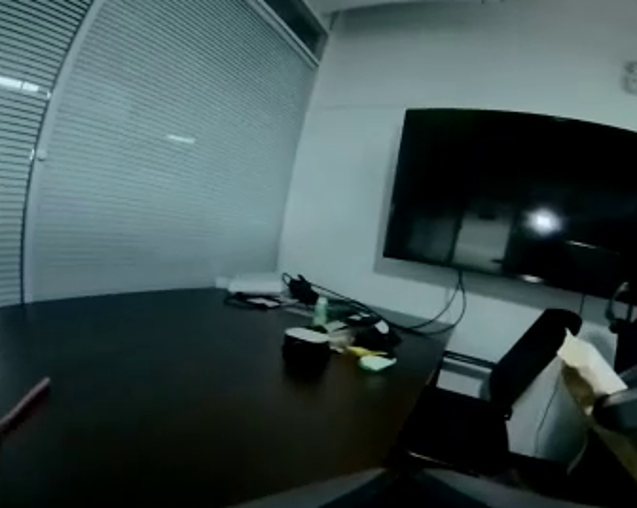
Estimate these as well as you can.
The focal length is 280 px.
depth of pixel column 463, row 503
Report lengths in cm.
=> about 5.6 cm
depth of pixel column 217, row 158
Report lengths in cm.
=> about 142.7 cm
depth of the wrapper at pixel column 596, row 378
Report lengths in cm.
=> about 12.7 cm
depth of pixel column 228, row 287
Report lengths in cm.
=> about 145.5 cm
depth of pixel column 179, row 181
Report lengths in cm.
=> about 128.4 cm
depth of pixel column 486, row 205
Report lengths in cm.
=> about 108.7 cm
